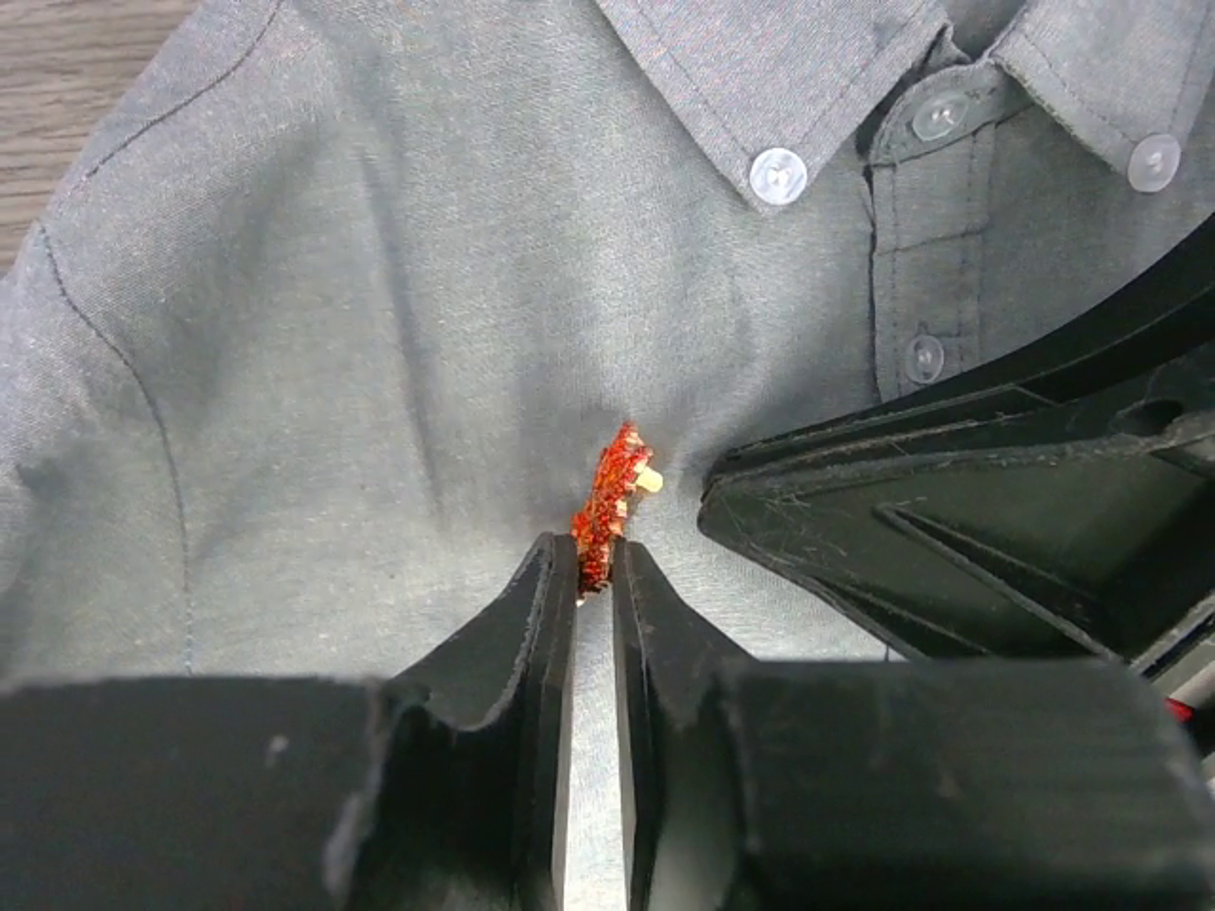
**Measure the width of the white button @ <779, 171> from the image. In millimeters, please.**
11 mm.

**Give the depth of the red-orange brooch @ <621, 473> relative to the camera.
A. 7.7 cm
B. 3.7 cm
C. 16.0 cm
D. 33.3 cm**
C. 16.0 cm

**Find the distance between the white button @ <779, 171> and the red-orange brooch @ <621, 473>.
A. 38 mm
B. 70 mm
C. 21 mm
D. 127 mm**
B. 70 mm

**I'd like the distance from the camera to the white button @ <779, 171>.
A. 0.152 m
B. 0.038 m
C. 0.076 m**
A. 0.152 m

